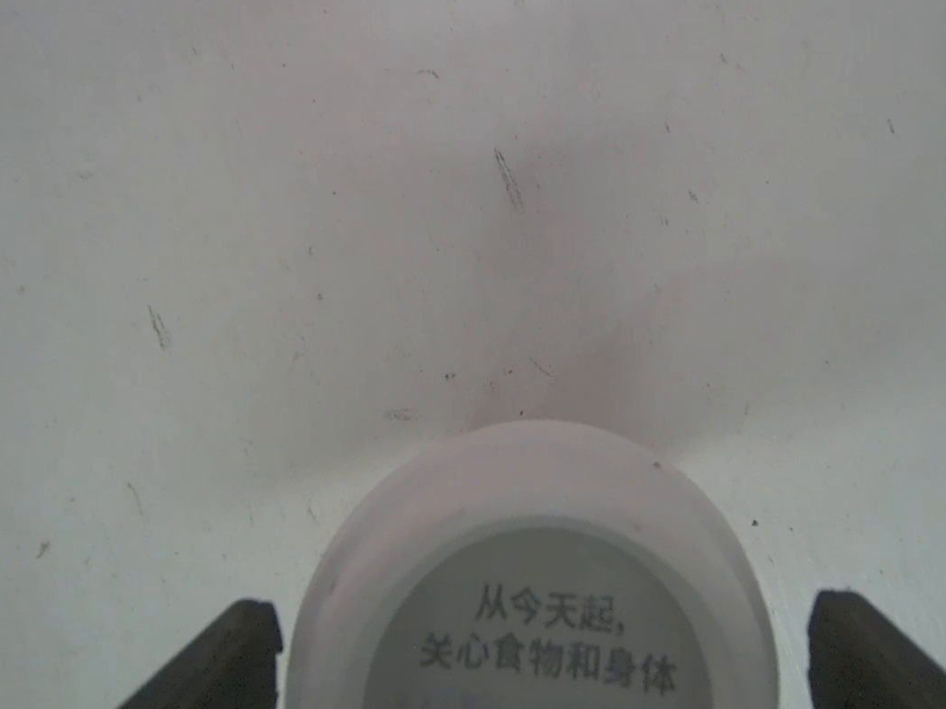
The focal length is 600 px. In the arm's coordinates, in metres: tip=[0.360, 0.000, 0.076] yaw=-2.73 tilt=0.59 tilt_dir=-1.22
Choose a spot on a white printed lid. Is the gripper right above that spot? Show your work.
White printed lid: pixel (620, 681)
Going straight down, the gripper lands at: (530, 620)
Gap right in the picture: about 0.011 m
Gap up in the picture: about -0.004 m
Picture right, in the arm's axes = (cos(yaw), sin(yaw)) = (cos(-2.73), sin(-2.73)) = (-0.916, -0.400)
Picture up, in the arm's axes = (-sin(yaw), cos(yaw)) = (0.400, -0.916)
Move = gap right * picture right + gap up * picture up = 0.011 * (-0.916, -0.400) + (-0.004) * (0.400, -0.916) = (-0.012, -0.001) m
New position = tip + move = (0.360, 0.000) + (-0.012, -0.001) = (0.348, -0.001) m
Distance to move = sqrt((-0.012)^2 + (-0.001)^2) = 0.012 m
Lined up (within 0.02 m)? 0.012 < 0.02, so yes
